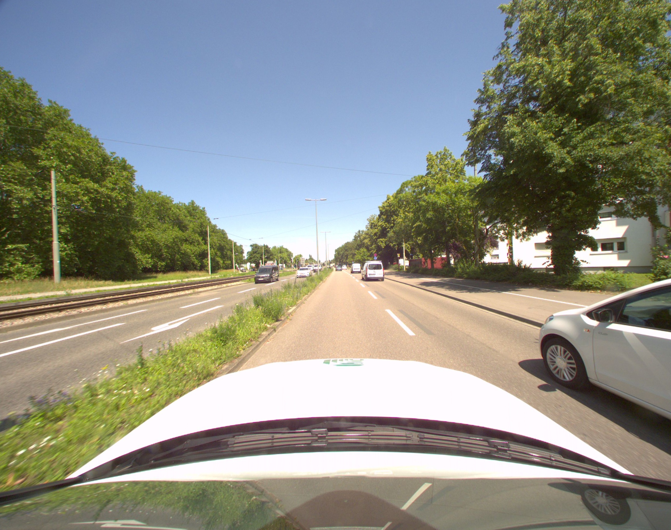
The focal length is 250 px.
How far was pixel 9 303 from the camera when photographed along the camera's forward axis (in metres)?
12.9

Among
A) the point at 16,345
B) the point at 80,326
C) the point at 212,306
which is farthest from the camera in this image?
the point at 212,306

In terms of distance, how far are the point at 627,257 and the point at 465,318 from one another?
22890mm

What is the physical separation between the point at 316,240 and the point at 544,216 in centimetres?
1956

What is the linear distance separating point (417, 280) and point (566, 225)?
10.5 metres

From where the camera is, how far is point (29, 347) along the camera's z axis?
5565mm

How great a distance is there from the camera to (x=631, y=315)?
2407 mm

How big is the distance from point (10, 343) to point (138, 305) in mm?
6564

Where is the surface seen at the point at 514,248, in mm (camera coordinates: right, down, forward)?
(16584, -1401, 23837)

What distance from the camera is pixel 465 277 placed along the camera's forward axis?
773 inches

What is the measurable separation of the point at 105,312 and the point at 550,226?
2060 centimetres

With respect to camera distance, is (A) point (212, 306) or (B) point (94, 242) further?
(B) point (94, 242)

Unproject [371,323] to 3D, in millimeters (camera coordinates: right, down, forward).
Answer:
(832, 1559, 6648)

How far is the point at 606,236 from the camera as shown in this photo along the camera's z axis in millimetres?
20200

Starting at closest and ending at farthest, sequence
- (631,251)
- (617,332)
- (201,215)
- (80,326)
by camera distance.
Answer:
(617,332) < (80,326) < (631,251) < (201,215)

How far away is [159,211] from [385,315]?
74353mm

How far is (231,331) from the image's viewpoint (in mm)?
4432

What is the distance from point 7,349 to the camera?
5.60m

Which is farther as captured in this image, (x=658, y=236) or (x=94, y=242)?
(x=94, y=242)

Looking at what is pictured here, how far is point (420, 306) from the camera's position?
884 cm

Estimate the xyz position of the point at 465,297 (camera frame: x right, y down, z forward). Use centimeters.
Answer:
(510, 135, 1022)

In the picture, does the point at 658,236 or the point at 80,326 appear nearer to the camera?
the point at 80,326

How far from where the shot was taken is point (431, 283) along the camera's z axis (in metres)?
17.0
